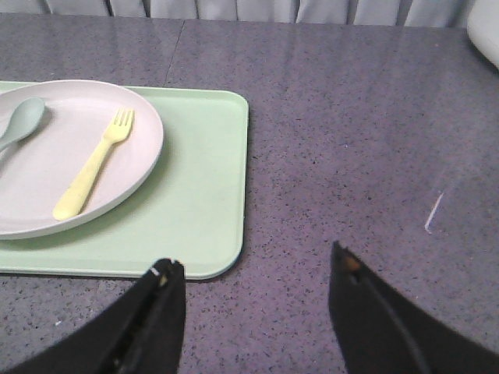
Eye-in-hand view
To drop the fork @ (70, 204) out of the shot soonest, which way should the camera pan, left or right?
Right
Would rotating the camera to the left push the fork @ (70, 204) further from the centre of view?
No
